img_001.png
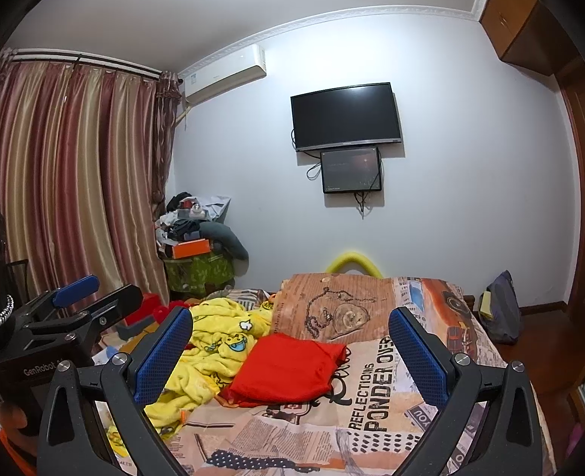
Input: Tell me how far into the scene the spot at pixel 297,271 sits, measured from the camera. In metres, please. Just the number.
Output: 1.725
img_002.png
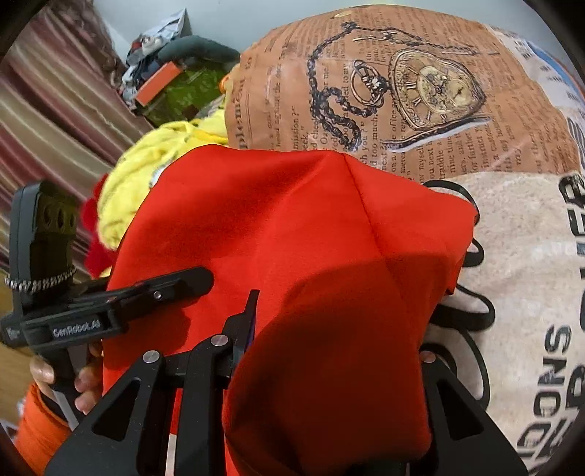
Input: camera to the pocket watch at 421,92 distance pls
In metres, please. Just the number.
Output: 0.170
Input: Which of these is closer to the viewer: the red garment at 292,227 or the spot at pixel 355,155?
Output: red garment at 292,227
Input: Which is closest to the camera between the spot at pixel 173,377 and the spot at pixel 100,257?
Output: spot at pixel 173,377
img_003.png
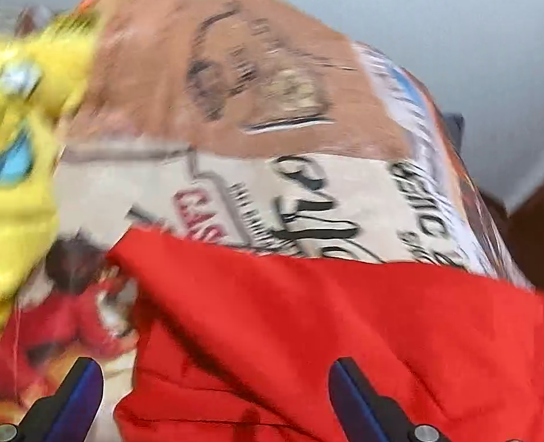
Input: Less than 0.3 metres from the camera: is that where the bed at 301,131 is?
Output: No.
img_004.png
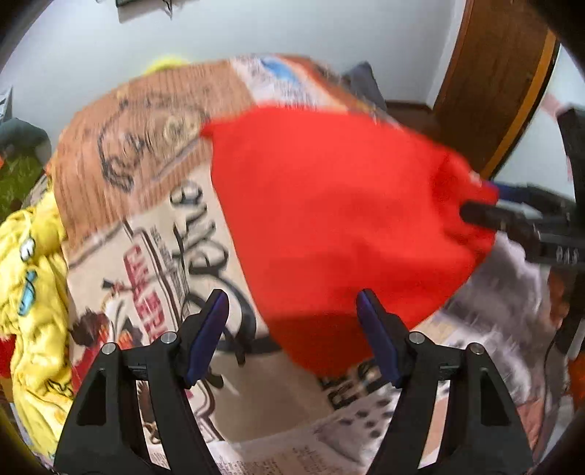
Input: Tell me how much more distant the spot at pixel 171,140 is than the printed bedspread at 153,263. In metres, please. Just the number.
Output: 0.065
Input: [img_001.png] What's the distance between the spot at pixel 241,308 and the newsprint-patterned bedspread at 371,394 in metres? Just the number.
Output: 0.604
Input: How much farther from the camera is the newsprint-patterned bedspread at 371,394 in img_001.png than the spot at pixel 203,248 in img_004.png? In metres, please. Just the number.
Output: 0.142
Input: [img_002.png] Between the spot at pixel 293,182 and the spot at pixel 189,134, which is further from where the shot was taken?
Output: spot at pixel 189,134
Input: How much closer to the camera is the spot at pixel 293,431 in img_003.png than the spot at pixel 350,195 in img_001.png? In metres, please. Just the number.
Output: 1.320
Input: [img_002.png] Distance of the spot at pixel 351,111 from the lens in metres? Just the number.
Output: 0.201
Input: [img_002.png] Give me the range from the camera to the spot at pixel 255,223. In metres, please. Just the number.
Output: 0.147
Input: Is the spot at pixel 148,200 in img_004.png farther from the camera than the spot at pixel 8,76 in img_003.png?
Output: Yes.
